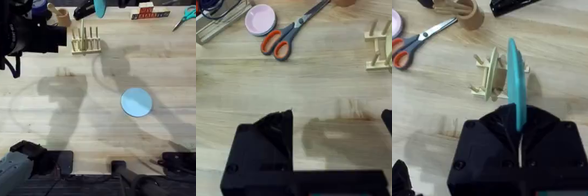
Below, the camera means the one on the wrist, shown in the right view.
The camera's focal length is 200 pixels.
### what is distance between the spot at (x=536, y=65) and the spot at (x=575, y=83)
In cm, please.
10.1 cm

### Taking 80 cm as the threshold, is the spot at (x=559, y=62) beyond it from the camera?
no

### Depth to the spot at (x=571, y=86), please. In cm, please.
44.3 cm

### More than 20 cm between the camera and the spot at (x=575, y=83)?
yes

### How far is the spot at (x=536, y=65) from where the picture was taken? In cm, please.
46.5 cm

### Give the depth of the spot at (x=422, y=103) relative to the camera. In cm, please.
50.8 cm

